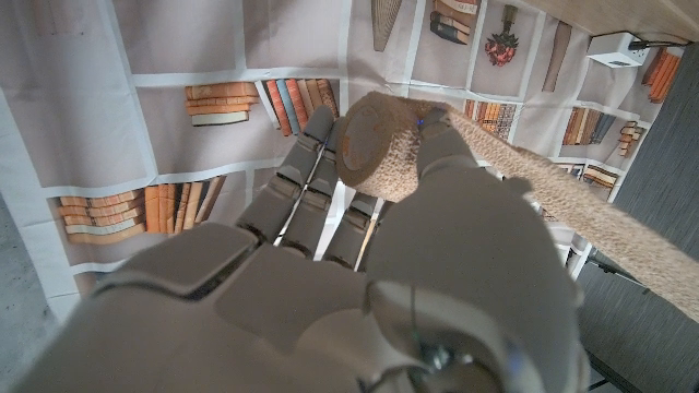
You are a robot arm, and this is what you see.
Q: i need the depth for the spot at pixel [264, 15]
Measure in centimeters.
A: about 41.2 centimeters
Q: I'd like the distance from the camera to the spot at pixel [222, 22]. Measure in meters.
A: about 0.401 meters
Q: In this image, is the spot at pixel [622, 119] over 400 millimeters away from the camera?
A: yes
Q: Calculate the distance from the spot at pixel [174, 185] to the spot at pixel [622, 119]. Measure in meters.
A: about 1.273 meters
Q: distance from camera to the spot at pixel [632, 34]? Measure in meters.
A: about 0.616 meters
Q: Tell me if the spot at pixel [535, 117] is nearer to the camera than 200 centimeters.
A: yes
